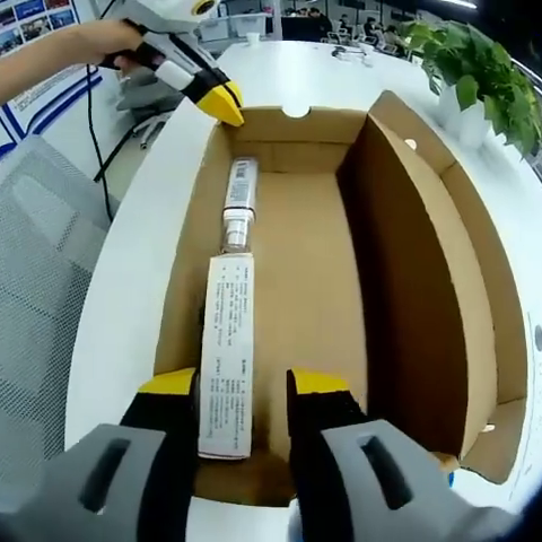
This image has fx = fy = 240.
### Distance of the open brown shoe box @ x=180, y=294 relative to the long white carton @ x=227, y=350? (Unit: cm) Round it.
4 cm

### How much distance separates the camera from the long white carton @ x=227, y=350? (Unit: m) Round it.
0.11 m

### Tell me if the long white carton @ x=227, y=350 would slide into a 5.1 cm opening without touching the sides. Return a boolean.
True

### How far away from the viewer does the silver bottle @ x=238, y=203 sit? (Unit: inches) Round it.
8 in

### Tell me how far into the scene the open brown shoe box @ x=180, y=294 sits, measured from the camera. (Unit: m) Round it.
0.13 m

